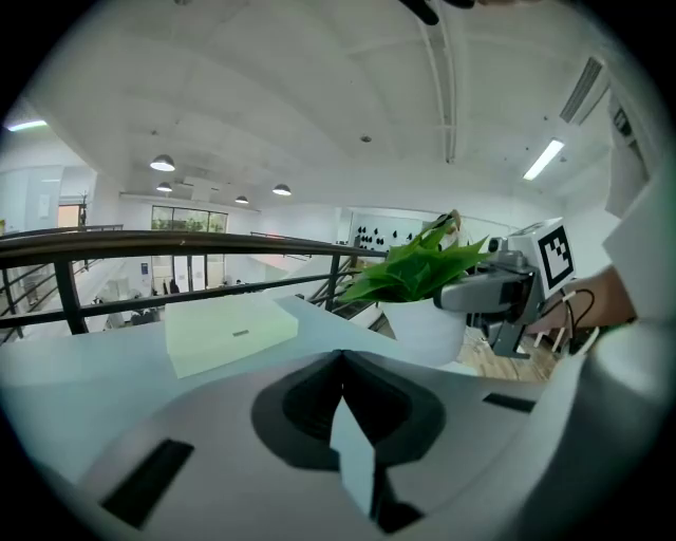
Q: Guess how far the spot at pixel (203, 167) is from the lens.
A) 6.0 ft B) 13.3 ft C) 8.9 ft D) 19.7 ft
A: B
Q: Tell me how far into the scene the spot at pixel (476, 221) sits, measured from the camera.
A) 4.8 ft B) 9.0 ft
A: B
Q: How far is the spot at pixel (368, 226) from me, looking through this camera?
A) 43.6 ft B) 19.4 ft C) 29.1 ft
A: B
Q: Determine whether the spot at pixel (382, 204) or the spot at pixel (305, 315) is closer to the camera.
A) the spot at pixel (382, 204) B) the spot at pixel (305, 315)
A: B
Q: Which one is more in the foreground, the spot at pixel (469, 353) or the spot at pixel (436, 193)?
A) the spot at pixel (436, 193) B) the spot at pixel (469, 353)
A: B
